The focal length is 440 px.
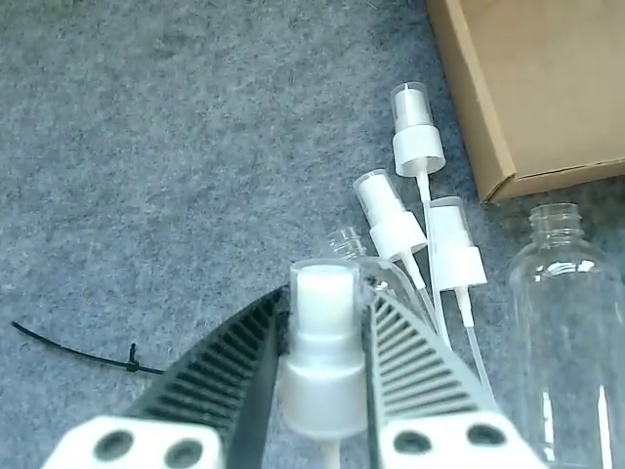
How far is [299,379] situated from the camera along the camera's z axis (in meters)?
0.119

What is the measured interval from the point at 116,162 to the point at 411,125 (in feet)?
0.529

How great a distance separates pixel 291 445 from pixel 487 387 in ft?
0.308

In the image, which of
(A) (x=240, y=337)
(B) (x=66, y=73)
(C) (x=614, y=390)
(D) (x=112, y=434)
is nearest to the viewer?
(D) (x=112, y=434)

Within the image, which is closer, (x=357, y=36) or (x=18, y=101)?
(x=357, y=36)

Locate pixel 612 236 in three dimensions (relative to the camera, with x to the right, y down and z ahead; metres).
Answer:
(0.136, 0.002, 0.200)

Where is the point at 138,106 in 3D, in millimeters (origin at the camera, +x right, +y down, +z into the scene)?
(-98, -72, 250)

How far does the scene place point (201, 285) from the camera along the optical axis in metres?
0.228

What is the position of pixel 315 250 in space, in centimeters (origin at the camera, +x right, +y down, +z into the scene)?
(0.2, 0.9, 22.0)

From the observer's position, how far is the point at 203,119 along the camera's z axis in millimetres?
242

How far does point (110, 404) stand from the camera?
22.6 centimetres

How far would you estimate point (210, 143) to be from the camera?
239 millimetres

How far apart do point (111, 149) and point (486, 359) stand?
0.734 ft

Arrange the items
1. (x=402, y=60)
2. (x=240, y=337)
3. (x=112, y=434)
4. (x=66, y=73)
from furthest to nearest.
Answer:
(x=66, y=73)
(x=402, y=60)
(x=240, y=337)
(x=112, y=434)

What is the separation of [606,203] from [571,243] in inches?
1.02

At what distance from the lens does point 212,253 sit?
0.752 ft

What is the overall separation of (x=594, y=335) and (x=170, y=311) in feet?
0.657

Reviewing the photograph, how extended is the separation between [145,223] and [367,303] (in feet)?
0.514

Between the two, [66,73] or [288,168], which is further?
[66,73]

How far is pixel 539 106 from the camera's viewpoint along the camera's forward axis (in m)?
0.213

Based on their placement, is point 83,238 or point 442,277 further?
point 83,238

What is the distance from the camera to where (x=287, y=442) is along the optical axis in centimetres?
20.9

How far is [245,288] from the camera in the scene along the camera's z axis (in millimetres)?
223
